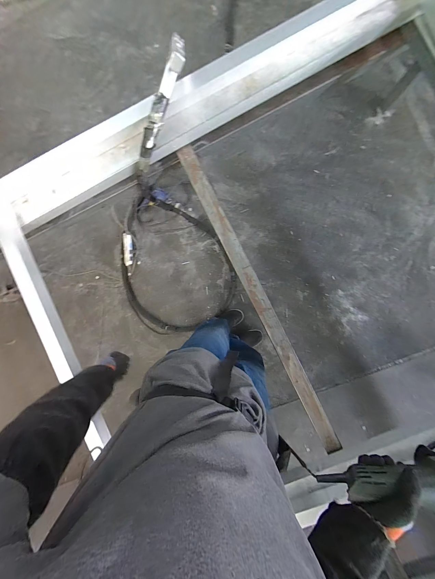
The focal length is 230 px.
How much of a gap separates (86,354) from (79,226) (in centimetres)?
80.9

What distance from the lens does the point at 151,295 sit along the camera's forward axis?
55.51 inches

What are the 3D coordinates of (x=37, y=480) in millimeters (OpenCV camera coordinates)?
(-227, 240, 284)

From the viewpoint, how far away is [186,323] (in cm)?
138.0

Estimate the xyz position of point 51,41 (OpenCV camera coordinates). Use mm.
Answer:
(-1016, -1526, 1385)

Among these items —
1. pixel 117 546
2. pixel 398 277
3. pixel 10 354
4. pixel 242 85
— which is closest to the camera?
pixel 117 546

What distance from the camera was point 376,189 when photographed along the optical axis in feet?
4.081

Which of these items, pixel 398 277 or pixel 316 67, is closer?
pixel 316 67

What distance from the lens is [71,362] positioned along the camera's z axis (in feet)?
2.502

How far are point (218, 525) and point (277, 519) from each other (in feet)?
0.356

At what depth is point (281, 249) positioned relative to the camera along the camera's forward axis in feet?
4.387

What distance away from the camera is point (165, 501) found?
7.53 inches

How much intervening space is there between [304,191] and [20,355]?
203.1 cm

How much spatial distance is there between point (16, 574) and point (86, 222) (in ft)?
4.997

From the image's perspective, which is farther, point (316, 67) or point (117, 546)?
point (316, 67)

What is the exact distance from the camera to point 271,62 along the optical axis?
0.702 m

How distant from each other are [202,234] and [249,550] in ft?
4.253

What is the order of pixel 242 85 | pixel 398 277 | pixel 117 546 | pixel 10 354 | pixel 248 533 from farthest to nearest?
1. pixel 10 354
2. pixel 398 277
3. pixel 242 85
4. pixel 248 533
5. pixel 117 546

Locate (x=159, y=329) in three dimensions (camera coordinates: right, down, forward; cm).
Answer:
(-35.8, 24.8, 139.3)

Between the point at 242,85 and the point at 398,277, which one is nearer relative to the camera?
the point at 242,85

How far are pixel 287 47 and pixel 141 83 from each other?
1000mm

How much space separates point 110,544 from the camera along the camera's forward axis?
15.3cm

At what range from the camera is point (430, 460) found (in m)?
0.449
